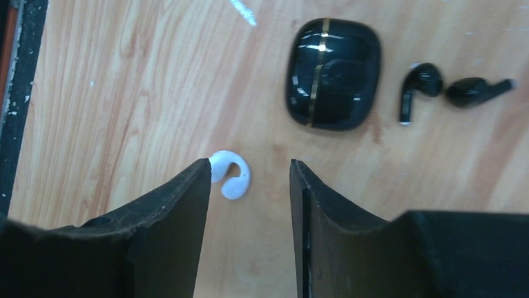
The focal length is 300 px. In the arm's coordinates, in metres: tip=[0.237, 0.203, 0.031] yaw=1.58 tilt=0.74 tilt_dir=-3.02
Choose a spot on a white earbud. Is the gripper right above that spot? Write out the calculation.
White earbud: pixel (233, 189)
Where the gripper would land: (252, 159)
Error right in the picture ≈ -0.011 m
Error up in the picture ≈ -0.018 m
Picture right, in the arm's axes = (cos(yaw), sin(yaw)) = (cos(1.58), sin(1.58)) = (-0.009, 1.000)
Picture up, in the arm's axes = (-sin(yaw), cos(yaw)) = (-1.000, -0.009)
Move = error right × picture right + error up × picture up = -0.011 × (-0.009, 1.000) + (-0.018) × (-1.000, -0.009) = (0.018, -0.011) m
Target = tip + move = (0.237, 0.203) + (0.018, -0.011) = (0.255, 0.192) m
Length of the move = √(0.018² + (-0.011)²) = 0.021 m
Lined up (within 0.02 m)? 0.021 ≥ 0.02, so no
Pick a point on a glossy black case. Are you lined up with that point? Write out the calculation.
Glossy black case: pixel (335, 58)
Where the gripper would land: (252, 159)
Error right in the picture ≈ 0.042 m
Error up in the picture ≈ 0.053 m
Picture right, in the arm's axes = (cos(yaw), sin(yaw)) = (cos(1.58), sin(1.58)) = (-0.009, 1.000)
Picture up, in the arm's axes = (-sin(yaw), cos(yaw)) = (-1.000, -0.009)
Move = error right × picture right + error up × picture up = 0.042 × (-0.009, 1.000) + 0.053 × (-1.000, -0.009) = (-0.053, 0.042) m
Target = tip + move = (0.237, 0.203) + (-0.053, 0.042) = (0.184, 0.245) m
Length of the move = √((-0.053)² + 0.042²) = 0.068 m
Lined up (within 0.02 m)? 0.068 ≥ 0.02, so no
